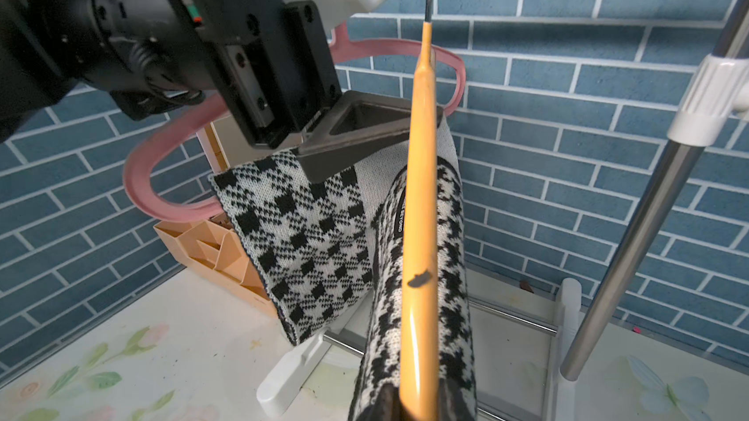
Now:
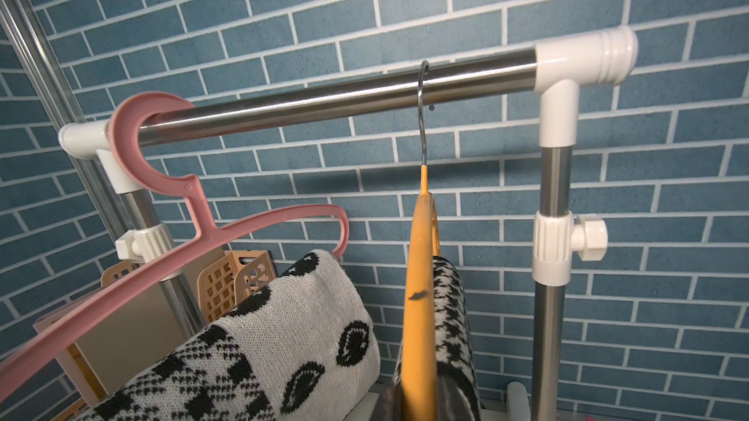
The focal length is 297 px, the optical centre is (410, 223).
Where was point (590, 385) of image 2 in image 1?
[650, 300]
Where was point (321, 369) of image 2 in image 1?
hidden
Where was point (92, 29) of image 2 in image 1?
out of view
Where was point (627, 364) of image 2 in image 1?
[702, 289]
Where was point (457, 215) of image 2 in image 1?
[569, 92]
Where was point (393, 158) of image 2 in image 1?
[515, 11]
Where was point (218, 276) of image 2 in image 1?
hidden
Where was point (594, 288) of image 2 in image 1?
[701, 203]
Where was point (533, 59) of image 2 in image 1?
out of view
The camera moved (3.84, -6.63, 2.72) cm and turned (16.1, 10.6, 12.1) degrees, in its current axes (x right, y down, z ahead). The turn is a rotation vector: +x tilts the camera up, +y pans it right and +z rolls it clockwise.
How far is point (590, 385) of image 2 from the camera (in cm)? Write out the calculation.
In image 1: (650, 300)
Lens distortion: small, but non-square pixels can throw off triangulation
Depth by eye ≈ 49.9 cm
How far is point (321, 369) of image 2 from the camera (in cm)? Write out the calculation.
In image 1: hidden, so can't triangulate
Depth by eye ≈ 34.9 cm
